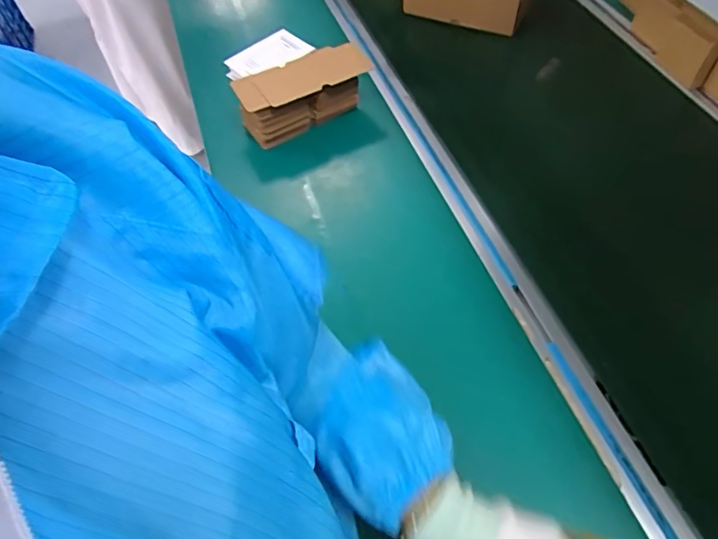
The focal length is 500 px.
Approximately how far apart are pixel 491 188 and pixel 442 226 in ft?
0.923

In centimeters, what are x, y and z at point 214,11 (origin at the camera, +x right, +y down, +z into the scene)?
(-31.9, -57.0, 111.3)

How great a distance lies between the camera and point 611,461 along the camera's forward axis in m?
0.510

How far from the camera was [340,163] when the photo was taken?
78.3cm

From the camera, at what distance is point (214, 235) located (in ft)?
0.711

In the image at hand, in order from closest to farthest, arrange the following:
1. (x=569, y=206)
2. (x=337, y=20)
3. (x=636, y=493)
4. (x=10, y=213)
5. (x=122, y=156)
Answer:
(x=10, y=213) → (x=122, y=156) → (x=636, y=493) → (x=569, y=206) → (x=337, y=20)

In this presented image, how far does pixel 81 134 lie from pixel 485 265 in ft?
1.757

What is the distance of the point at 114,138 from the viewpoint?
0.197m

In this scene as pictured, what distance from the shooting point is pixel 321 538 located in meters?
0.226

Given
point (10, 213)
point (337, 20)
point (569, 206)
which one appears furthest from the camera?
point (337, 20)

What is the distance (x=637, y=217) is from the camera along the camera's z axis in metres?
0.826

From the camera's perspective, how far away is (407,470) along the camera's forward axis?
0.315 meters

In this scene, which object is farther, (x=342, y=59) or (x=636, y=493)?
(x=342, y=59)

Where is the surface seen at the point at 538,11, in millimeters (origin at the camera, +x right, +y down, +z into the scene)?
(361, -520, 1015)

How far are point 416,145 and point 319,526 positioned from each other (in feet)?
2.120

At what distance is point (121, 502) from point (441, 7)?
1.006 meters

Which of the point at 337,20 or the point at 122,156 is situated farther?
the point at 337,20

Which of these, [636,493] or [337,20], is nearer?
[636,493]

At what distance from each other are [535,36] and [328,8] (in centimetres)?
42.5

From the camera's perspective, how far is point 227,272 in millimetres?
223

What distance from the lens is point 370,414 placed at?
1.080 ft

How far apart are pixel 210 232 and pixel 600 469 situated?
1.584ft

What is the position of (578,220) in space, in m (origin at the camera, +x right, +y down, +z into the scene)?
(0.388, -0.087, 0.891)
